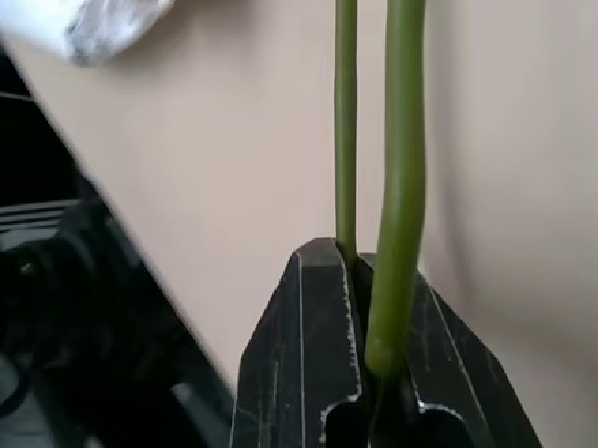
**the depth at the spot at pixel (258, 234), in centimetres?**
Approximately 16.1cm.

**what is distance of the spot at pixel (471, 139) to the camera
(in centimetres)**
It's about 11.3cm away.

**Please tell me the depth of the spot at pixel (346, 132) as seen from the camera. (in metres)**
Its depth is about 0.104m.

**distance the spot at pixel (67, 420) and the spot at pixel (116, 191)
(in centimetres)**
About 20.3cm apart.

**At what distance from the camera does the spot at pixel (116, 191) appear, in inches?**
Depth: 8.6in.

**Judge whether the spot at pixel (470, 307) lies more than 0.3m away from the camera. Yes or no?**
no

